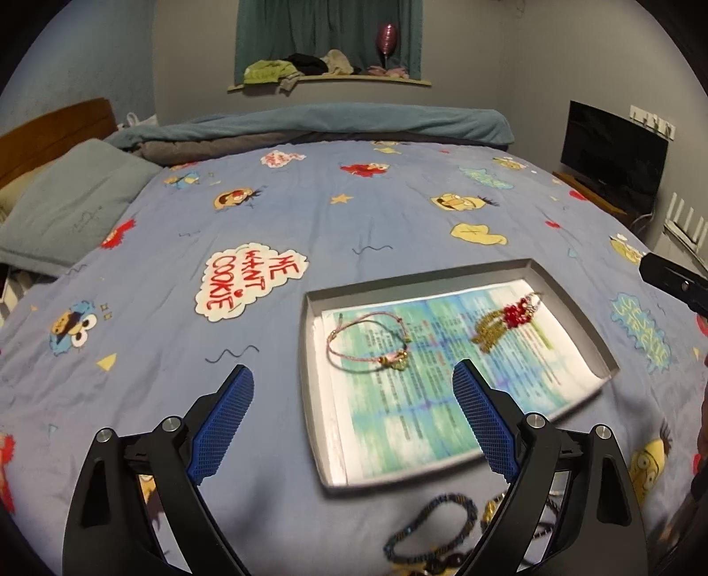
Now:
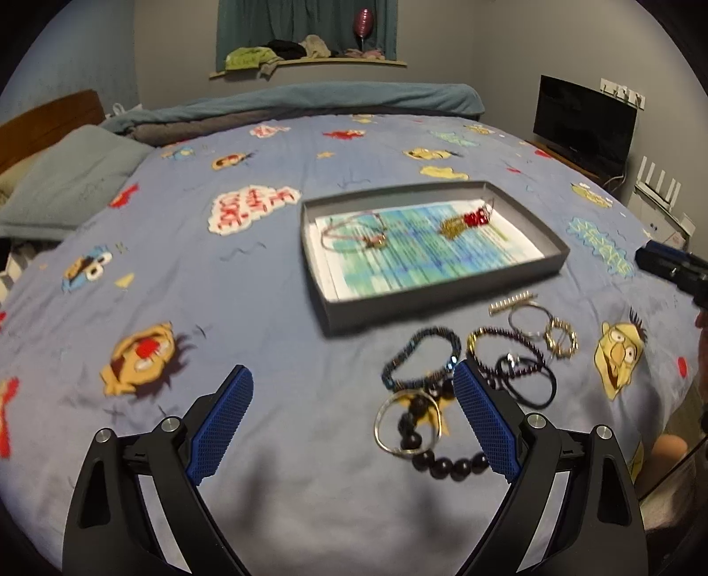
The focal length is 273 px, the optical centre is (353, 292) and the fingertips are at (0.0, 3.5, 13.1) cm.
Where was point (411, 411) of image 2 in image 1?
out of view
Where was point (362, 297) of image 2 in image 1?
[371, 476]
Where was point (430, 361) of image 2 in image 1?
[439, 531]
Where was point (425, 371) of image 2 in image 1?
[431, 545]
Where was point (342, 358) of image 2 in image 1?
[341, 528]
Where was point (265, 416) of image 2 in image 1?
out of view
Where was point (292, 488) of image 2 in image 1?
out of view
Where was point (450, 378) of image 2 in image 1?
[456, 552]
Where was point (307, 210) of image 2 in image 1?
[311, 303]
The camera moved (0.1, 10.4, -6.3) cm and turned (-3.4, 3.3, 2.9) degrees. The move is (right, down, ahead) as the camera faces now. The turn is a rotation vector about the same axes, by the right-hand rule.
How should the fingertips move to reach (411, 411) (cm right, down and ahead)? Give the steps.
Match in image 1: out of view, so can't triangulate
Depth ≈ 17.5 cm
Right of the camera ≈ 4.0 cm
Down from the camera ≈ 8.3 cm
From the fingertips = (right, down, depth) - fingertips = (4.0, 8.3, 17.5) - (0.0, 3.5, 13.1) = (4.0, 4.8, 4.4) cm
Would the fingertips close on that exact spot? no
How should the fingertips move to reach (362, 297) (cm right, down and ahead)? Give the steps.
Match in image 1: (371, 476)
Lens distortion: too large to triangulate
Depth ≈ 20.7 cm
Right of the camera = (x - centre x) × depth / focal length = (362 - 353) × 20.7 / 273 = 0.7 cm
Down from the camera = (y - centre y) × depth / focal length = (297 - 292) × 20.7 / 273 = 0.4 cm
From the fingertips = (right, down, depth) - fingertips = (0.7, 0.4, 20.7) - (0.0, 3.5, 13.1) = (0.7, -3.1, 7.6) cm
Would the fingertips close on that exact spot? no
